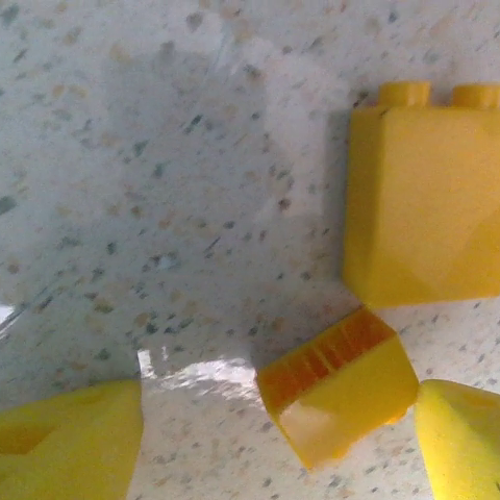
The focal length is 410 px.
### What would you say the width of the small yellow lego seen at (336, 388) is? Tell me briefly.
32 mm, roughly.

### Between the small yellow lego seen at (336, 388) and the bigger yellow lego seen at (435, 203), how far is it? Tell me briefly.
About 43 mm, straight-line.

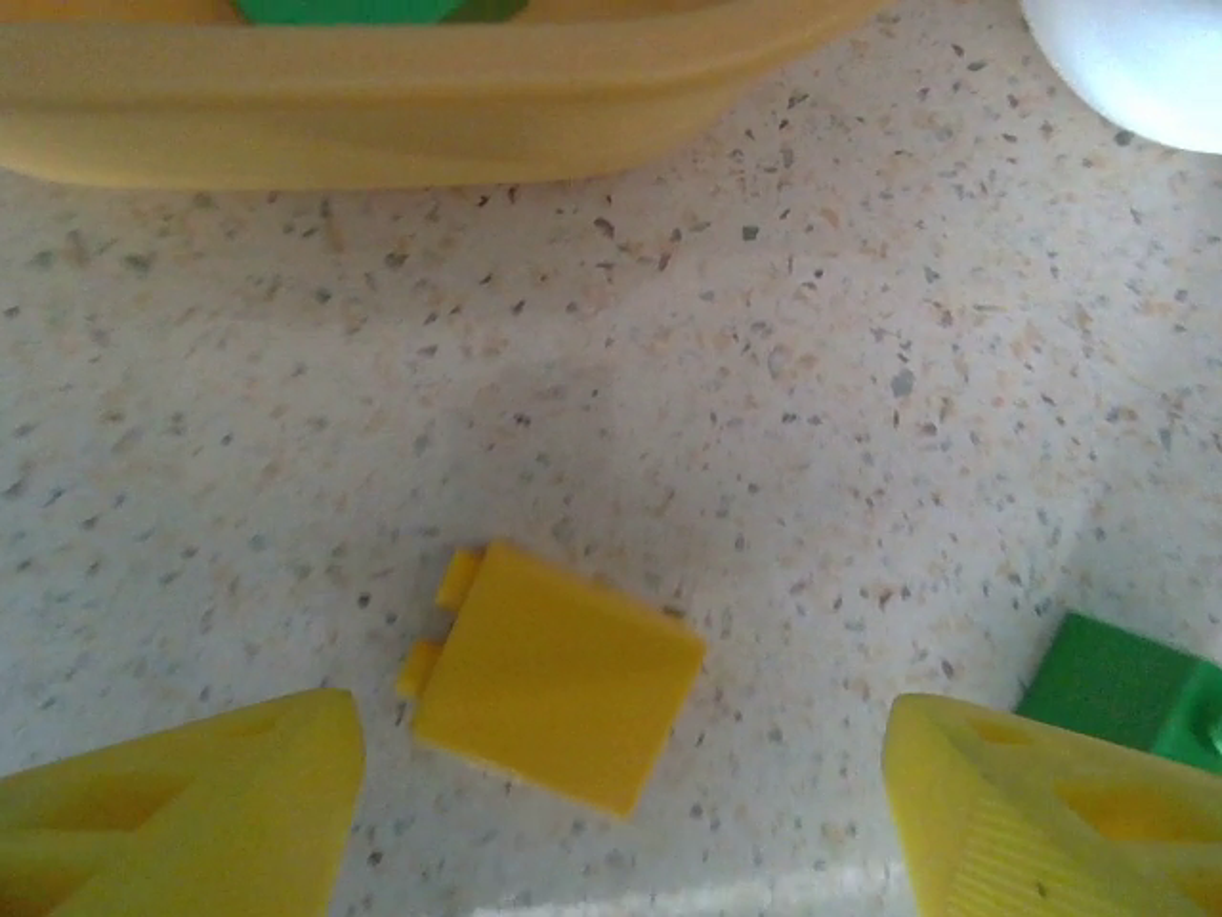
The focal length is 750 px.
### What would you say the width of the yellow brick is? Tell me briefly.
39 mm, roughly.

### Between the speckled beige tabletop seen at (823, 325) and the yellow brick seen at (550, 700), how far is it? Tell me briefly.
About 80 mm, straight-line.

